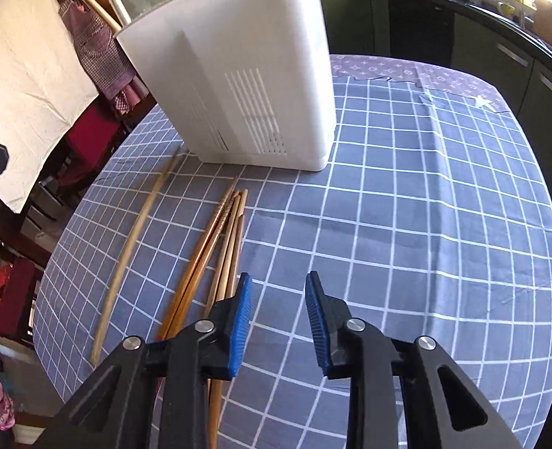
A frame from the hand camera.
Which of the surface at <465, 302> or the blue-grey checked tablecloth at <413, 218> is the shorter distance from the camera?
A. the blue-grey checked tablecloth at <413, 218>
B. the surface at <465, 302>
B.

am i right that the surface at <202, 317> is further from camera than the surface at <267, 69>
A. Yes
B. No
A.

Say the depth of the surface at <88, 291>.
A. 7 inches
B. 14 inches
A.

